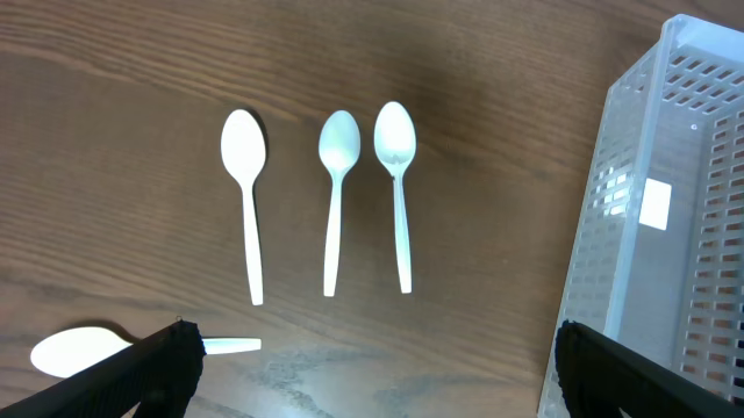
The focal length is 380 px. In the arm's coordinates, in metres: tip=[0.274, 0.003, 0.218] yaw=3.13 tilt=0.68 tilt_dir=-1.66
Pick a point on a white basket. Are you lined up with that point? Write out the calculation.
White basket: pixel (655, 289)
Where the gripper would land if lowered straight down: (355, 308)
Offset right in the picture: about 0.266 m
Offset up in the picture: about 0.017 m
Picture right, in the arm's axes = (cos(yaw), sin(yaw)) = (cos(3.13), sin(3.13)) = (-1.000, 0.012)
Picture up, in the arm's axes = (-sin(yaw), cos(yaw)) = (-0.012, -1.000)
Move = offset right * picture right + offset up * picture up = 0.266 * (-1.000, 0.012) + 0.017 * (-0.012, -1.000) = (-0.266, -0.014) m
New position = tip + move = (0.274, 0.003) + (-0.266, -0.014) = (0.008, -0.011) m
Distance to move = sqrt((-0.266)^2 + (-0.014)^2) = 0.266 m
Lined up (within 0.02 m)? 0.266 >= 0.02, so no
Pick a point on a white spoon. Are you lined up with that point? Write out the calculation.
White spoon: pixel (244, 145)
Where the gripper would land if lowered straight down: (355, 308)
Offset right in the picture: about -0.101 m
Offset up in the picture: about 0.139 m
Picture right, in the arm's axes = (cos(yaw), sin(yaw)) = (cos(3.13), sin(3.13)) = (-1.000, 0.012)
Picture up, in the arm's axes = (-sin(yaw), cos(yaw)) = (-0.012, -1.000)
Move = offset right * picture right + offset up * picture up = -0.101 * (-1.000, 0.012) + 0.139 * (-0.012, -1.000) = (0.099, -0.140) m
New position = tip + move = (0.274, 0.003) + (0.099, -0.140) = (0.373, -0.137) m
Distance to move = sqrt(0.099^2 + (-0.140)^2) = 0.171 m
Lined up (within 0.02 m)? 0.171 >= 0.02, so no
